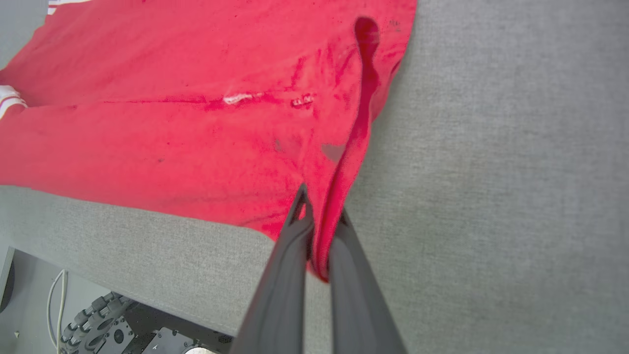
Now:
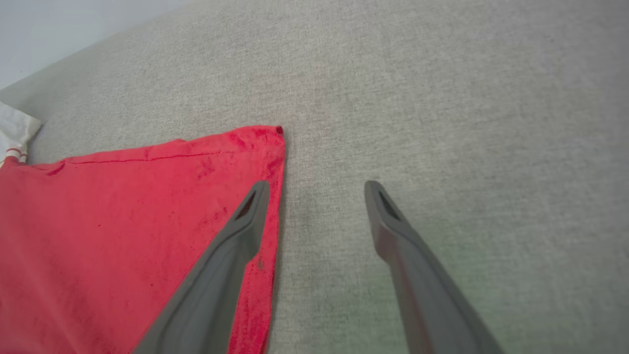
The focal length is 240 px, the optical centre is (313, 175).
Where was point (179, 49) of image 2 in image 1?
out of view
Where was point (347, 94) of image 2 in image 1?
out of view
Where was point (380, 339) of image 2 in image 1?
[483, 140]
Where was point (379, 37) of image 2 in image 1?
out of view
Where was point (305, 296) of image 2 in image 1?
[427, 106]
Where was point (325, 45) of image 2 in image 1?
out of view
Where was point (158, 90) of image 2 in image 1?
out of view
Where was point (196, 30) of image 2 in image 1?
out of view
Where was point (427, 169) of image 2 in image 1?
[546, 28]
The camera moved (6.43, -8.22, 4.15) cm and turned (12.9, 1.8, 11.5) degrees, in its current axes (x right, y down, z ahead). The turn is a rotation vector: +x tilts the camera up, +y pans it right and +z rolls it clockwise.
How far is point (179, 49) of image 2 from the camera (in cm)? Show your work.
Same point in image 1: out of view, so can't triangulate
Depth by eye ≈ 23.3 cm
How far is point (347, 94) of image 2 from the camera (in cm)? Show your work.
Same point in image 1: out of view, so can't triangulate
Depth by eye ≈ 15.5 cm
